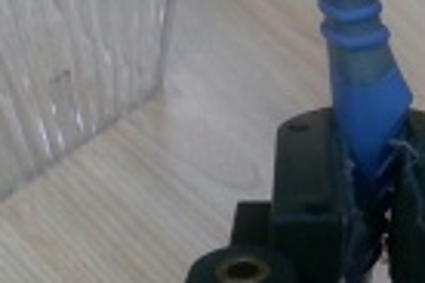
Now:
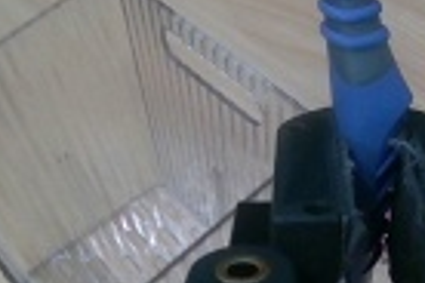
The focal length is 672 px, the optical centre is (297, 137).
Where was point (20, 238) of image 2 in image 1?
out of view
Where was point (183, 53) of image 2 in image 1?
out of view
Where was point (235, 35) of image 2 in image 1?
out of view
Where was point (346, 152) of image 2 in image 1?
on the gripper
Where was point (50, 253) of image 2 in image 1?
out of view
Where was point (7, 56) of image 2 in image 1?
out of view
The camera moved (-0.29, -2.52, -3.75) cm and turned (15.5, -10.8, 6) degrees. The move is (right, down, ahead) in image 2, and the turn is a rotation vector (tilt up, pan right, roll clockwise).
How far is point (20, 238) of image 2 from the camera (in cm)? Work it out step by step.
In image 1: out of view, so can't triangulate
Estimated depth ~ 27.7 cm
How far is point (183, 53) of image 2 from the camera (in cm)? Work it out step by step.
In image 1: out of view, so can't triangulate
Estimated depth ~ 23.3 cm
